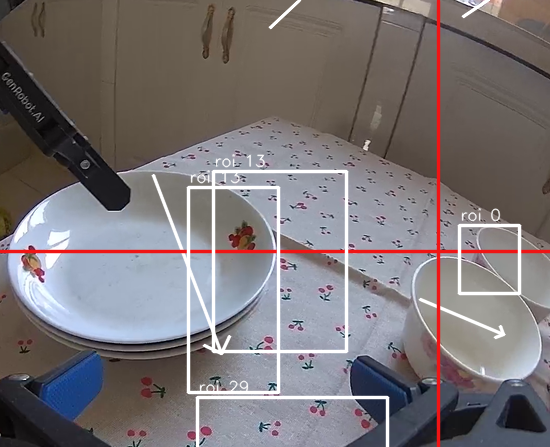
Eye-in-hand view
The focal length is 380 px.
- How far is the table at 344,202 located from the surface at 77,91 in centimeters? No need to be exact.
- 117 cm
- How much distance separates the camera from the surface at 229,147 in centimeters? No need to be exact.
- 49 cm
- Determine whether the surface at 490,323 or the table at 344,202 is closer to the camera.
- The surface at 490,323
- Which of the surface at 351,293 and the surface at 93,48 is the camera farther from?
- The surface at 93,48
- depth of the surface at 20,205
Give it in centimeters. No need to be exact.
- 119 cm
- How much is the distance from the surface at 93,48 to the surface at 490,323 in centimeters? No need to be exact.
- 127 cm
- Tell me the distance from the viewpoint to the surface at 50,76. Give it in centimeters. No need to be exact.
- 123 cm
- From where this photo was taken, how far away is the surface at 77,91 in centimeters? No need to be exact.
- 119 cm
